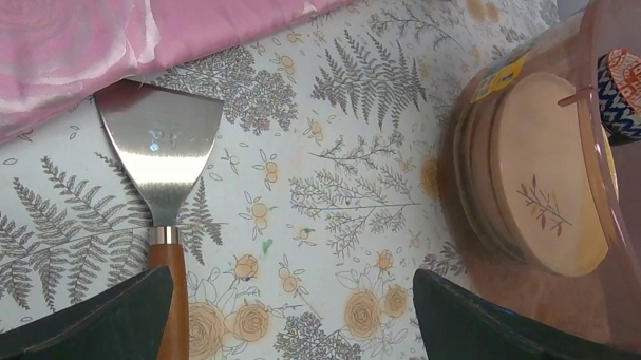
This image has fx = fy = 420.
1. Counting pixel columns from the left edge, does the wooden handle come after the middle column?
No.
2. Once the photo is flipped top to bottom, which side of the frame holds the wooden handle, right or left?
Left.
